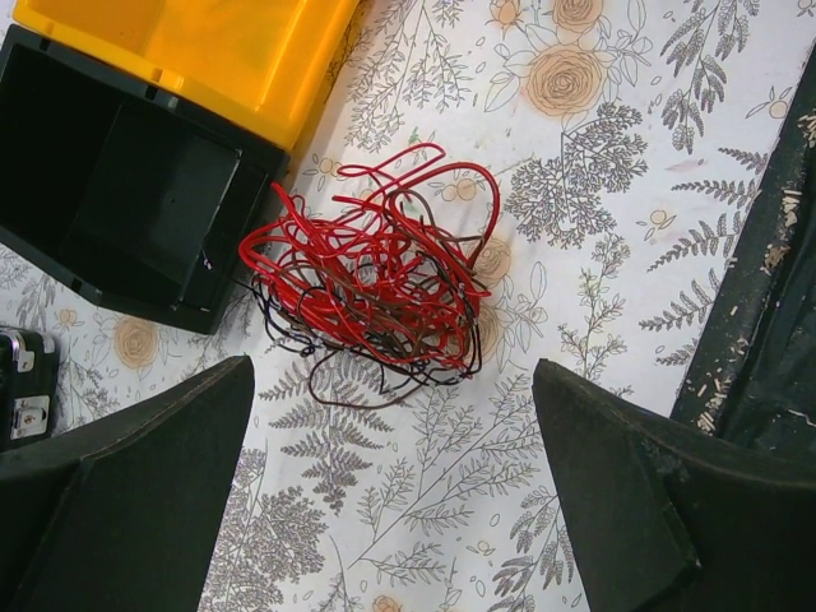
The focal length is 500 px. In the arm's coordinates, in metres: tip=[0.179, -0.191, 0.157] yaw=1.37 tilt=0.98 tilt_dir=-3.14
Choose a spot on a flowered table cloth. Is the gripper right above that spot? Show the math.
Flowered table cloth: pixel (621, 117)
Where the gripper would land: (454, 362)
Gap right in the picture ~ 0.083 m
Gap up in the picture ~ 0.128 m
Picture right, in the arm's axes = (cos(yaw), sin(yaw)) = (cos(1.37), sin(1.37)) = (0.199, 0.980)
Picture up, in the arm's axes = (-sin(yaw), cos(yaw)) = (-0.980, 0.199)
Move = gap right * picture right + gap up * picture up = 0.083 * (0.199, 0.980) + 0.128 * (-0.980, 0.199) = (-0.109, 0.107) m
Goal = tip + move = (0.179, -0.191) + (-0.109, 0.107) = (0.070, -0.084) m
Distance to move = sqrt((-0.109)**2 + 0.107**2) = 0.153 m
Lined up (within 0.02 m)? 0.153 >= 0.02, so no
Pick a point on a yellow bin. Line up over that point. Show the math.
Yellow bin: pixel (250, 60)
Where the gripper would land: (454, 362)
Gap right in the picture ~ -0.143 m
Gap up in the picture ~ 0.197 m
Picture right, in the arm's axes = (cos(yaw), sin(yaw)) = (cos(1.37), sin(1.37)) = (0.199, 0.980)
Picture up, in the arm's axes = (-sin(yaw), cos(yaw)) = (-0.980, 0.199)
Move = gap right * picture right + gap up * picture up = -0.143 * (0.199, 0.980) + 0.197 * (-0.980, 0.199) = (-0.222, -0.101) m
Goal = tip + move = (0.179, -0.191) + (-0.222, -0.101) = (-0.043, -0.292) m
Distance to move = sqrt((-0.222)**2 + (-0.101)**2) = 0.244 m
Lined up before the move (within 0.02 m)? 0.244 >= 0.02, so no
